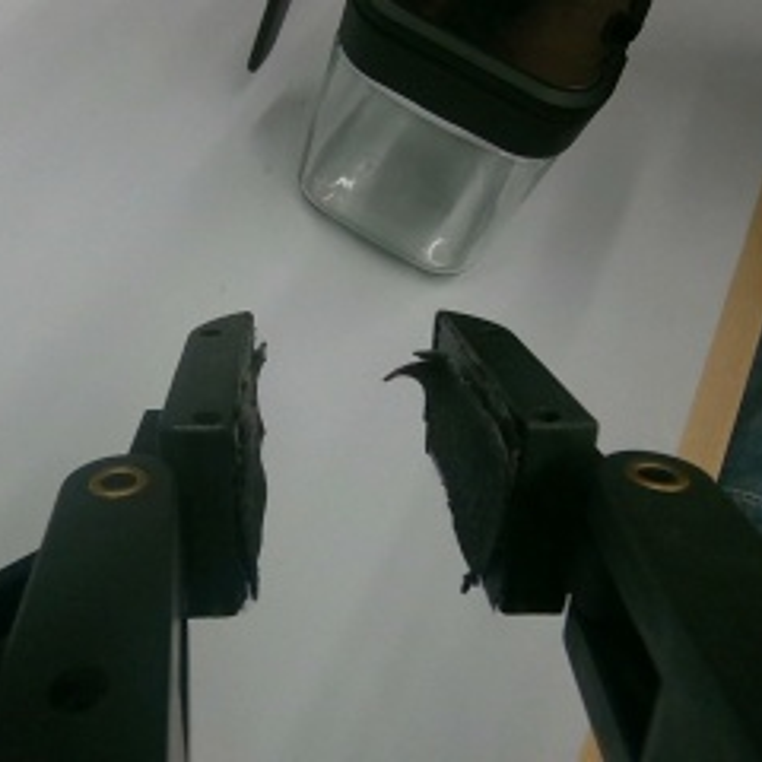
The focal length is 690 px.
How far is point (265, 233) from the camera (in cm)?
24.1
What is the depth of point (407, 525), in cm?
20.9
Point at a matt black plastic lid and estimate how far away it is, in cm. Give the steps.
Position in the image: (506, 65)
Edge pixels: (373, 79), (617, 79)
Apparent size = 617 - 373 = 244 px
True size ~ 6.2 cm
Depth = focal length * true size / apparent size = 690 * 6.2 / 244 = 17.5 cm
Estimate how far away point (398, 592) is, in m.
0.200
